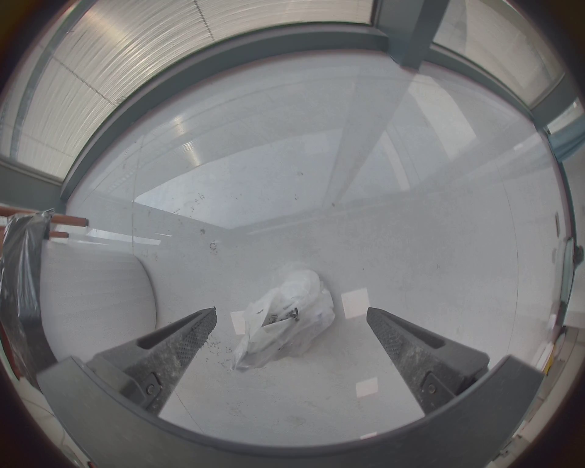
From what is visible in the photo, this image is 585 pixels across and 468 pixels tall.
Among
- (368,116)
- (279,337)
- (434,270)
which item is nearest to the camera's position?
(279,337)

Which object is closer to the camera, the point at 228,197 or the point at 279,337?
the point at 279,337

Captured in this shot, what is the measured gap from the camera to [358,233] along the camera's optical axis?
187mm

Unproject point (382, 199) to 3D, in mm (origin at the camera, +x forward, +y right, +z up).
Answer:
(189, 119, 47)

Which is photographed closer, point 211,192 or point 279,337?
point 279,337

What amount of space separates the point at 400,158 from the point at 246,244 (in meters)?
0.253

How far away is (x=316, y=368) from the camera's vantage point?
17.0cm

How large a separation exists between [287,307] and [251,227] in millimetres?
115

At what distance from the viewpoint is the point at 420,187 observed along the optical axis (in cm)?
18.5

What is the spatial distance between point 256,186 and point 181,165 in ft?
0.523

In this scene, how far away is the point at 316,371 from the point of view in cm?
16.9

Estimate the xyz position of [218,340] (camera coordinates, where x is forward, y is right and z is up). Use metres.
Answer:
(0.188, -0.105, -0.151)

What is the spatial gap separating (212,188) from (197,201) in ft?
0.099

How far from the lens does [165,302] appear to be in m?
0.204

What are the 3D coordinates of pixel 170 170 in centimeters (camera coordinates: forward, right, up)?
(23.3, -22.2, 11.7)

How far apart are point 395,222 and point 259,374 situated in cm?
28.0

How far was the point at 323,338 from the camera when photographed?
0.174 meters

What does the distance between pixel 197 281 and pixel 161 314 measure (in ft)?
0.355

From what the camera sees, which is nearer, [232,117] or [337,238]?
[337,238]

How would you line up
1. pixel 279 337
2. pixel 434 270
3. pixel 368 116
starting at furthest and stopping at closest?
1. pixel 368 116
2. pixel 434 270
3. pixel 279 337

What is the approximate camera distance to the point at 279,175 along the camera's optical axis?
0.208 m

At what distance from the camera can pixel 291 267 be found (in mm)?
190

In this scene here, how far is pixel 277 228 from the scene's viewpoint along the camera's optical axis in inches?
7.81
